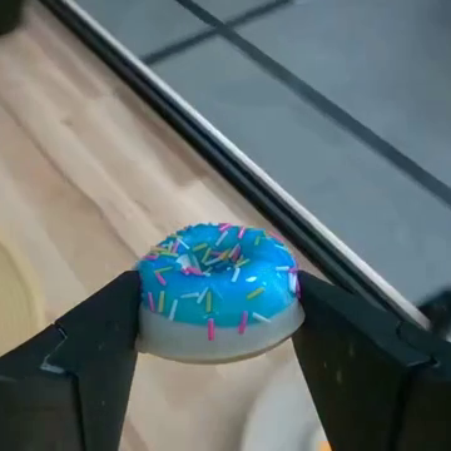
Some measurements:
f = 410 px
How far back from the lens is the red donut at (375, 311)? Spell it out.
No red donut visible
